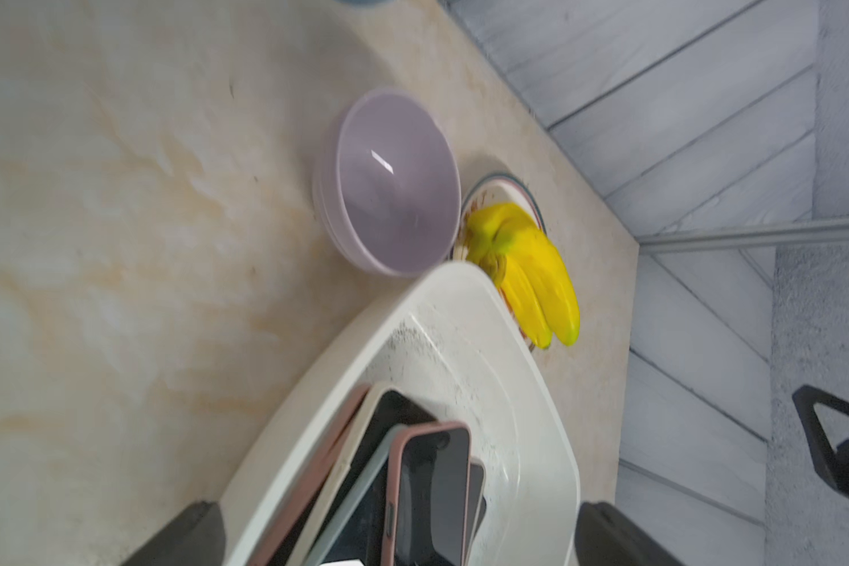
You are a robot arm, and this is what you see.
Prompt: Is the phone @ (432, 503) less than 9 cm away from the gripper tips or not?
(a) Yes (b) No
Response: b

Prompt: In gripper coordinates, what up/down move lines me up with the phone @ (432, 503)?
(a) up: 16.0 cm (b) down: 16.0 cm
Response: b

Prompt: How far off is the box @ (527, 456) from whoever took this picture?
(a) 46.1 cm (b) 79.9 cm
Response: a

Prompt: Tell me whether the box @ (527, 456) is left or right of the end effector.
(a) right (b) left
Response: a

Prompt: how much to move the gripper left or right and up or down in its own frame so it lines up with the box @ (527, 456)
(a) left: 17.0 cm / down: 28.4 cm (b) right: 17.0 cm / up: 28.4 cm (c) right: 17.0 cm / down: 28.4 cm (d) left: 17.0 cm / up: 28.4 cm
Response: c

